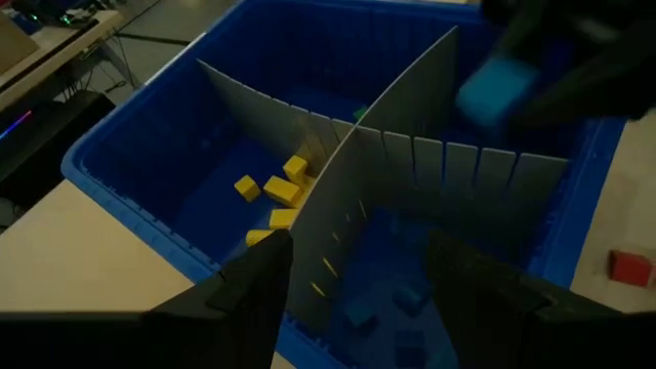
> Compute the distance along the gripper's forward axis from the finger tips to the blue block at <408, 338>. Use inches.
That'd be 8 inches.
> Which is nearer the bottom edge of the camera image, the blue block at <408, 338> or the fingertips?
The blue block at <408, 338> is closer to the bottom edge than the fingertips.
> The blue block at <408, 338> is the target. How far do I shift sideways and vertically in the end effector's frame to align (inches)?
To line the gripper up with the blue block at <408, 338> in its own frame, it should move 3 inches right and 10 inches down.
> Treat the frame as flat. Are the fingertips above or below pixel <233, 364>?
In the frame, the fingertips are above pixel <233, 364>.
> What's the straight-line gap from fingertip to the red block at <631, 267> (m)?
The red block at <631, 267> is 0.42 metres away.
